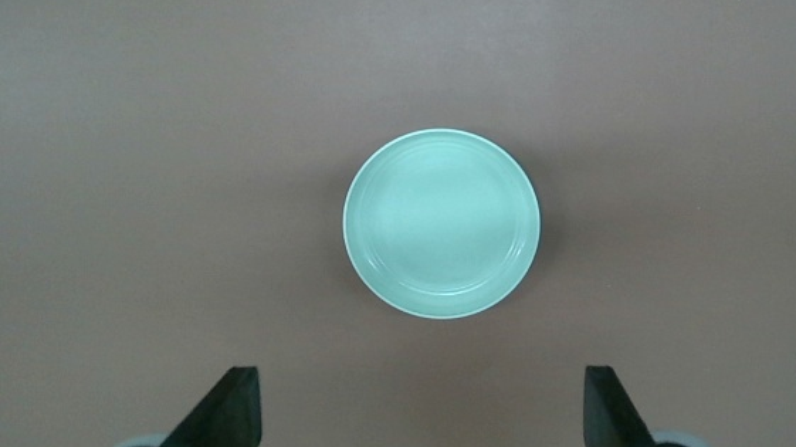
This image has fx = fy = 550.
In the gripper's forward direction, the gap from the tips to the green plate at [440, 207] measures 41 cm.
